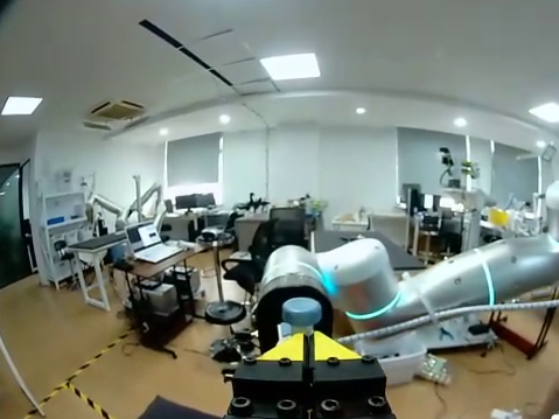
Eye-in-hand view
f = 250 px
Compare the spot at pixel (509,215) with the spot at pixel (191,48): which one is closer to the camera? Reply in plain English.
Between the spot at pixel (191,48) and the spot at pixel (509,215), the nearer to the camera turns out to be the spot at pixel (191,48).

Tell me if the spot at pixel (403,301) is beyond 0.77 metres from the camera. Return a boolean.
False

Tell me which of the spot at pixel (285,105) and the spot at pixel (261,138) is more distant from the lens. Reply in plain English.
As for the spot at pixel (285,105) and the spot at pixel (261,138), the farther away is the spot at pixel (261,138).

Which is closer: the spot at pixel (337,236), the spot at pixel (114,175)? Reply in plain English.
In the depth comparison of the spot at pixel (337,236) and the spot at pixel (114,175), the closer one is the spot at pixel (337,236).

